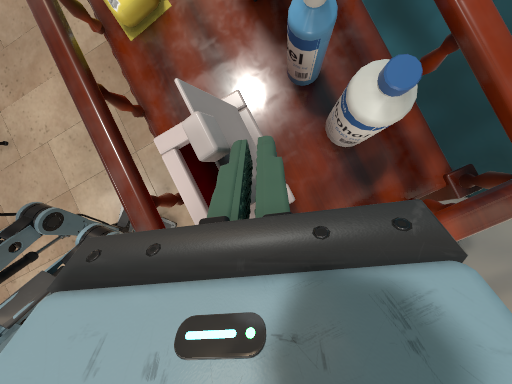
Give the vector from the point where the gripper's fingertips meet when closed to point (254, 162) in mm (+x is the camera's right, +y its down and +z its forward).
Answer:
(-1, 1, 54)

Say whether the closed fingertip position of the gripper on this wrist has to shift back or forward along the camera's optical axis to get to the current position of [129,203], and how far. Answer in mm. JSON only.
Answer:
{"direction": "forward", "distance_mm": 118}

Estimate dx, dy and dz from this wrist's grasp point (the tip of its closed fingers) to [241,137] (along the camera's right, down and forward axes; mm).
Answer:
(-13, -23, 54)

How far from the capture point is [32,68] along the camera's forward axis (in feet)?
4.03

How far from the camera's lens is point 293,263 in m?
0.05

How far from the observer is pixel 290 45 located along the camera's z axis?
282 mm

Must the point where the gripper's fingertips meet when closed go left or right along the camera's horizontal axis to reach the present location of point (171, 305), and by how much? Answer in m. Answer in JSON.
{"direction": "left", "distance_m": 0.019}

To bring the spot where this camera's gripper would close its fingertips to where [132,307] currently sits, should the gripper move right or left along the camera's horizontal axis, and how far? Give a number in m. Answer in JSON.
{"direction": "left", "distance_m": 0.029}

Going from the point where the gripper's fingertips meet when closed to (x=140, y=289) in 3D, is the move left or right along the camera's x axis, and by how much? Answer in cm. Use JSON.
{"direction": "left", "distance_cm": 2.9}

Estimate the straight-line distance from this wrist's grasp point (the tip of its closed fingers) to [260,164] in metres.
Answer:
0.04

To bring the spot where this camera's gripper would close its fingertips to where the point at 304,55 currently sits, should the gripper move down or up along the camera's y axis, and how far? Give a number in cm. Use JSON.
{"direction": "up", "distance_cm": 15.0}

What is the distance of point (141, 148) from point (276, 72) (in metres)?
1.01

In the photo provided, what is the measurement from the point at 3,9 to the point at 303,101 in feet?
6.49

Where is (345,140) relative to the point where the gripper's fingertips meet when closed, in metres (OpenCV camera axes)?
(0.132, -0.047, 0.168)

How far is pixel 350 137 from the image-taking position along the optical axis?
0.30 meters

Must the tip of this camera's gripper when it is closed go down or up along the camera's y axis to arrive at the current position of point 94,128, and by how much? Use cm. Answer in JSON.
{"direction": "up", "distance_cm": 5.1}

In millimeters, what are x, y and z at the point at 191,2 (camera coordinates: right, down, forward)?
(-116, -342, 390)

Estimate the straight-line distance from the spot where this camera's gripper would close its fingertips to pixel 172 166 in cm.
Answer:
13.7

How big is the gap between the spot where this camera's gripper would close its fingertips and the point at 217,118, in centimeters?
5.1

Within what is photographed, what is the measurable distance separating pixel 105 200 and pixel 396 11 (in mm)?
1434
